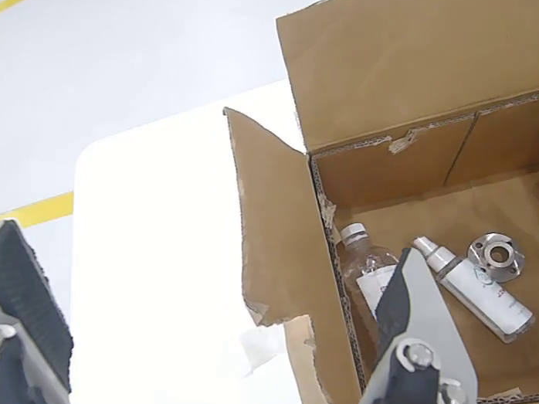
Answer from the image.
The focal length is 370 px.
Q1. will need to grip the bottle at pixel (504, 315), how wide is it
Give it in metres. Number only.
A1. 0.040

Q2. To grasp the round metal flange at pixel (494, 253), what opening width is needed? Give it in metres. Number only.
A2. 0.057

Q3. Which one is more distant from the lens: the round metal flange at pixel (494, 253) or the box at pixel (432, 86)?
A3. round metal flange

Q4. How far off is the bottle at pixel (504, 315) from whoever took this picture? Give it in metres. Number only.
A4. 0.366

